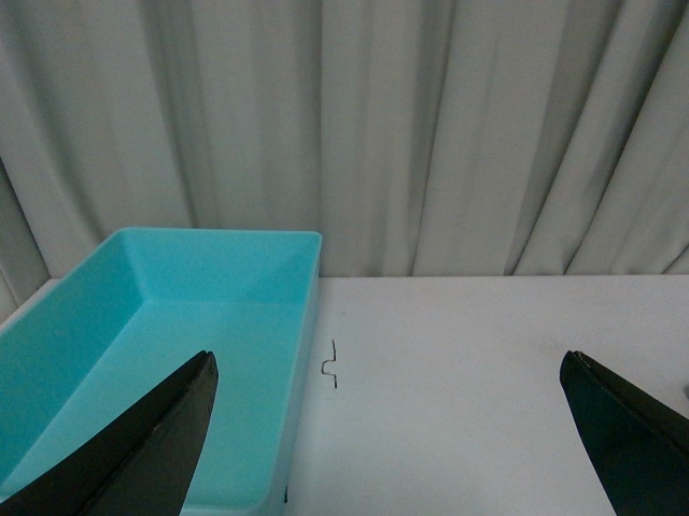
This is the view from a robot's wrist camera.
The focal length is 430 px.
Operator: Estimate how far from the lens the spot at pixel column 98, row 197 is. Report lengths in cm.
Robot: 53.3
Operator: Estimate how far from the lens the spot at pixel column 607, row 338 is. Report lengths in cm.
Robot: 50.1
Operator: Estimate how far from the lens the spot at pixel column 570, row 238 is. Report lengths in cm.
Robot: 57.2
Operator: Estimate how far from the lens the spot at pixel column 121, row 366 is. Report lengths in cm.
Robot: 45.2
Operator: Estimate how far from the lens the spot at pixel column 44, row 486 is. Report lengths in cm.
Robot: 6.1
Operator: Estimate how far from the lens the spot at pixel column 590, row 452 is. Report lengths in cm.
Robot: 9.1
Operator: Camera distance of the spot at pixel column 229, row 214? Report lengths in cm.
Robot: 54.0
